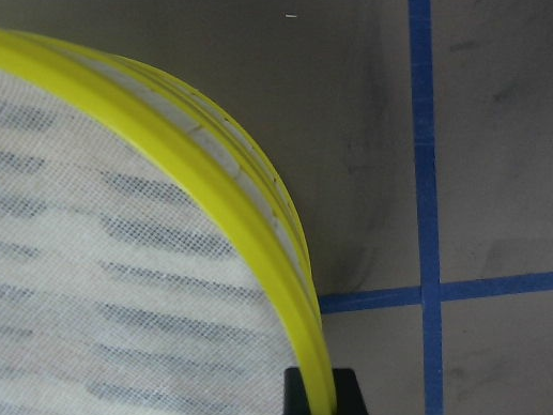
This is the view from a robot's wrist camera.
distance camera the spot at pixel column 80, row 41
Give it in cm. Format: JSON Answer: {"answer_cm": 22.6}
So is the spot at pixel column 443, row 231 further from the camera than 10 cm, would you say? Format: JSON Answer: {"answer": true}
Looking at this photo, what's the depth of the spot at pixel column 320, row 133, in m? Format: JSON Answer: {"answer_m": 0.236}
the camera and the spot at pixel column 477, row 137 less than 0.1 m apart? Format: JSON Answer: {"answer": false}
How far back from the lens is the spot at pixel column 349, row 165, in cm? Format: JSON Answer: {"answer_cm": 23.9}
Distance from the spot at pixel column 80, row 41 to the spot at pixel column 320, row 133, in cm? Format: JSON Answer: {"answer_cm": 11.7}
